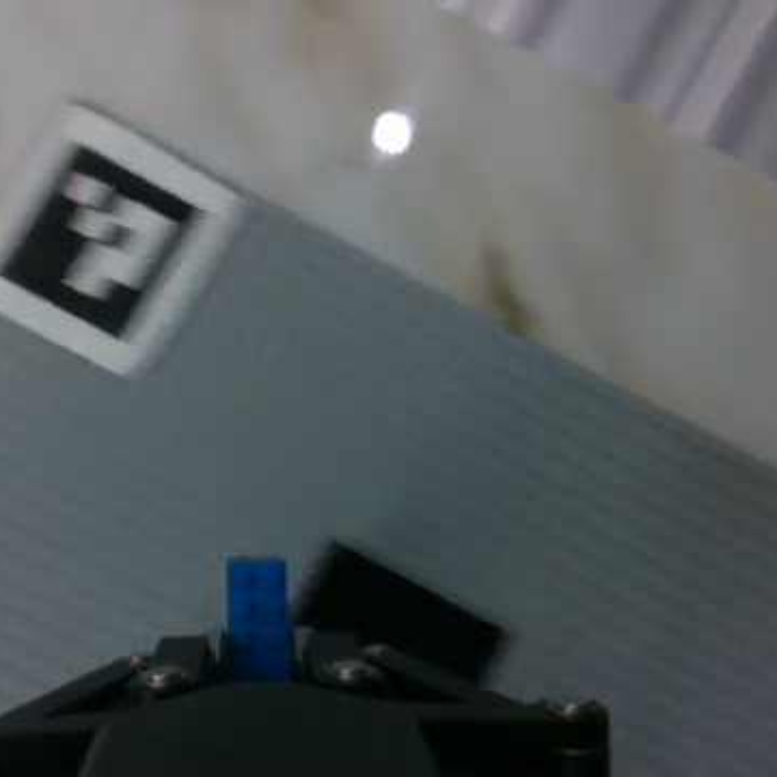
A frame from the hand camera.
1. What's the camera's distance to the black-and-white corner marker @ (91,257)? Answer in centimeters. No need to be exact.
around 31 cm
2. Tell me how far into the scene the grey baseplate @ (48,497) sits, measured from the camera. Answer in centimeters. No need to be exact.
around 31 cm
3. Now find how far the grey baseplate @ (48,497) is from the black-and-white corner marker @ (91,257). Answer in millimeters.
around 77 mm
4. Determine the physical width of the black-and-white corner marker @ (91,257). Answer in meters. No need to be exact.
around 0.07 m
